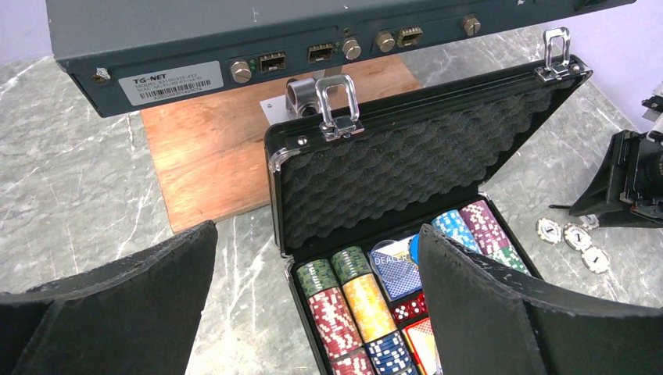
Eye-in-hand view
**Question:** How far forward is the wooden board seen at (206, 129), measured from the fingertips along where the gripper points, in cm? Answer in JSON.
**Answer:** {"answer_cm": 30.1}

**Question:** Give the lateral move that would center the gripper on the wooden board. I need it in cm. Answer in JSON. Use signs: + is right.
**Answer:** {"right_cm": -18.1}

